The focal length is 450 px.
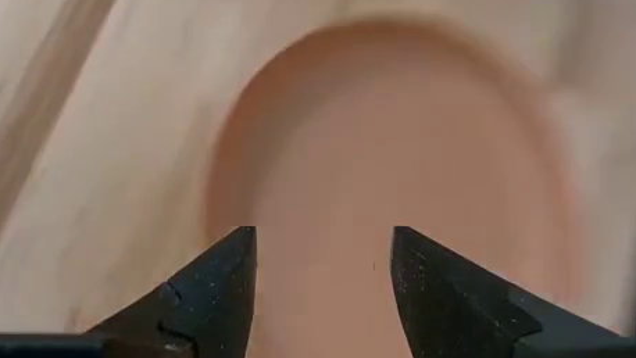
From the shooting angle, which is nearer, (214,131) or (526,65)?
(214,131)

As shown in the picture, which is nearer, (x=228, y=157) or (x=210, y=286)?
(x=210, y=286)

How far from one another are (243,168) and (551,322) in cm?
15.3

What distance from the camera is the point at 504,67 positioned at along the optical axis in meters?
0.24

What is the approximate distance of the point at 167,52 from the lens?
0.20 meters

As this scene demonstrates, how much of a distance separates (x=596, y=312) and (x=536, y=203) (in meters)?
0.08

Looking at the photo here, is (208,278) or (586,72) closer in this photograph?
(208,278)

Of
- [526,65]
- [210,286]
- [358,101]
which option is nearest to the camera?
[210,286]

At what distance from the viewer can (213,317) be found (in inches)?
2.48

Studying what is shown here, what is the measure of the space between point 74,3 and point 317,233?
0.484 ft

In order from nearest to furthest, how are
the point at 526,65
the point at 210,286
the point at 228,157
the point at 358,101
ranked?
the point at 210,286 → the point at 228,157 → the point at 358,101 → the point at 526,65

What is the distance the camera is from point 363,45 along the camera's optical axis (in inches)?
8.49

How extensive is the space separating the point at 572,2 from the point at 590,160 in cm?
9.9

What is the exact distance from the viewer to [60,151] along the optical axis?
0.581 ft

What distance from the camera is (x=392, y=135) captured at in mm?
230

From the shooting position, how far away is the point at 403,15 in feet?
0.77

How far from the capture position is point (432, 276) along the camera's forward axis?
82 millimetres

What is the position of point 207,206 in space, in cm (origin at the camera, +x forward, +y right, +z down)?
(19.2, -4.8, 1.2)

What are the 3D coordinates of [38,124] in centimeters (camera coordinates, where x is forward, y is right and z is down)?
(17.4, -11.4, -2.2)

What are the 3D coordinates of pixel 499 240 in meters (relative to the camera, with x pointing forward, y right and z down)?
(0.252, 0.098, 0.033)

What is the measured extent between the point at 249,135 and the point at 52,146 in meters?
0.08

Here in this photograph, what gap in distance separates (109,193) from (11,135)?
44 mm

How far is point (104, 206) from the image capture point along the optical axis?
0.18 metres
